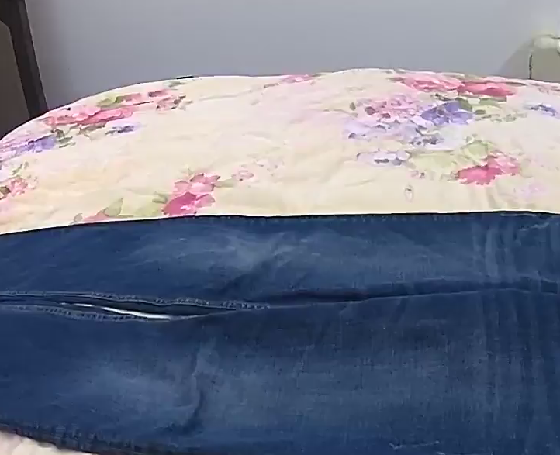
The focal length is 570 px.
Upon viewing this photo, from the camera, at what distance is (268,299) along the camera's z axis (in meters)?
0.607

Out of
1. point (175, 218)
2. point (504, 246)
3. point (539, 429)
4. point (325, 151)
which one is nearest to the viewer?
point (539, 429)

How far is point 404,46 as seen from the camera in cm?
235.0

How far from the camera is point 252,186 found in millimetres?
871

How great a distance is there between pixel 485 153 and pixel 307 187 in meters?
0.294

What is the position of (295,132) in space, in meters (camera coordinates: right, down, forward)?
(0.026, -0.175, 1.054)

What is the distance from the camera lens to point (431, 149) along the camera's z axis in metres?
0.922

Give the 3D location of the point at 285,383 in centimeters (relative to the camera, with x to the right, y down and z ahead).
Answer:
(0.3, 13.5, 49.2)

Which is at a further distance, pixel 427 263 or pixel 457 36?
pixel 457 36

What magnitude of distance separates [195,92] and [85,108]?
311 millimetres

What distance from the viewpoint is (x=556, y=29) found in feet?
6.953

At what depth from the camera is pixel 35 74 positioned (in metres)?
2.624

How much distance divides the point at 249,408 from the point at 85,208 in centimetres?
53.9

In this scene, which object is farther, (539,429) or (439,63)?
(439,63)

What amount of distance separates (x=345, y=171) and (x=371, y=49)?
1.687 metres

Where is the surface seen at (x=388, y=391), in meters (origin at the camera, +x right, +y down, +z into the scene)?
(0.088, 0.134, 0.456)

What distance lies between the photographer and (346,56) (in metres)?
2.436

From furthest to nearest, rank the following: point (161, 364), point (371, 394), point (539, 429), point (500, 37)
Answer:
1. point (500, 37)
2. point (161, 364)
3. point (371, 394)
4. point (539, 429)

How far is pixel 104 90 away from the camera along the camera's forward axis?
9.171 ft

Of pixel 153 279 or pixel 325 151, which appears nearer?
pixel 153 279

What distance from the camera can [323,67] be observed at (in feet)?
8.158

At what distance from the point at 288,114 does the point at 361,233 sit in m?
0.501

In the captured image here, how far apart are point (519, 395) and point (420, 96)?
870mm
